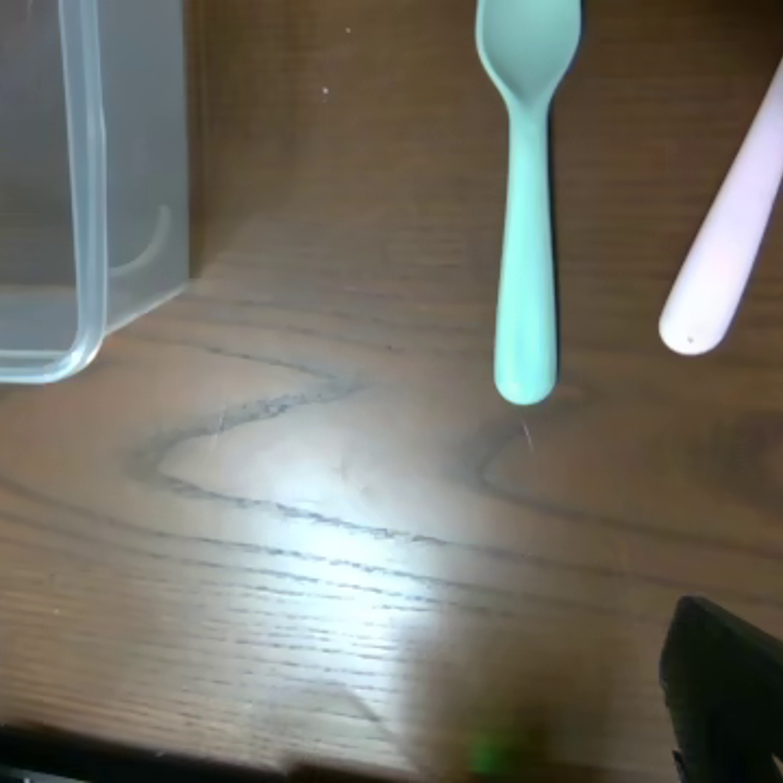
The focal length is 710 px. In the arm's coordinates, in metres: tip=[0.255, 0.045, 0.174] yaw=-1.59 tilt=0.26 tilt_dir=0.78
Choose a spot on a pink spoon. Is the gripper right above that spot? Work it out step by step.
Pink spoon: pixel (705, 294)
Spot straight below the gripper: (409, 363)
Offset right in the picture ≈ 0.100 m
Offset up in the picture ≈ 0.031 m
Picture right, in the arm's axes = (cos(yaw), sin(yaw)) = (cos(-1.59), sin(-1.59)) = (-0.019, -1.000)
Picture up, in the arm's axes = (-sin(yaw), cos(yaw)) = (1.000, -0.019)
Move = offset right × picture right + offset up × picture up = 0.100 × (-0.019, -1.000) + 0.031 × (1.000, -0.019) = (0.029, -0.101) m
New position = tip + move = (0.255, 0.045) + (0.029, -0.101) = (0.284, -0.056) m
Distance to move = √(0.029² + (-0.101)²) = 0.105 m
Lined up (within 0.02 m)? 0.105 ≥ 0.02, so no
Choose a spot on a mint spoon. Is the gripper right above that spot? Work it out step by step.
Mint spoon: pixel (523, 61)
Spot straight below the gripper: (409, 363)
Offset right in the picture ≈ 0.034 m
Offset up in the picture ≈ 0.105 m
Picture right, in the arm's axes = (cos(yaw), sin(yaw)) = (cos(-1.59), sin(-1.59)) = (-0.019, -1.000)
Picture up, in the arm's axes = (-sin(yaw), cos(yaw)) = (1.000, -0.019)
Move = offset right × picture right + offset up × picture up = 0.034 × (-0.019, -1.000) + 0.105 × (1.000, -0.019) = (0.104, -0.036) m
New position = tip + move = (0.255, 0.045) + (0.104, -0.036) = (0.359, 0.009) m
Distance to move = √(0.104² + (-0.036)²) = 0.110 m
Lined up (within 0.02 m)? 0.110 ≥ 0.02, so no
